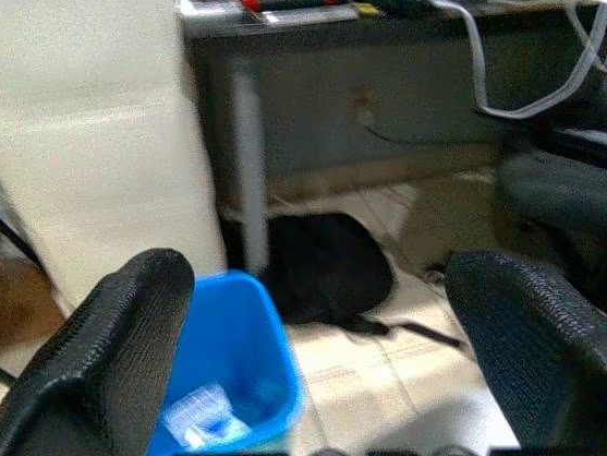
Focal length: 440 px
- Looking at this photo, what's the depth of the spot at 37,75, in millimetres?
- 556 mm
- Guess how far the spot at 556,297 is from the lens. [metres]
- 0.071 m
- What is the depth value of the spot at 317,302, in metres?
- 0.971 m
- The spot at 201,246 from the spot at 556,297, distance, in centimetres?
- 77.9 cm
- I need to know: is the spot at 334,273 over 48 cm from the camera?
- Yes
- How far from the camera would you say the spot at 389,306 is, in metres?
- 1.064 m
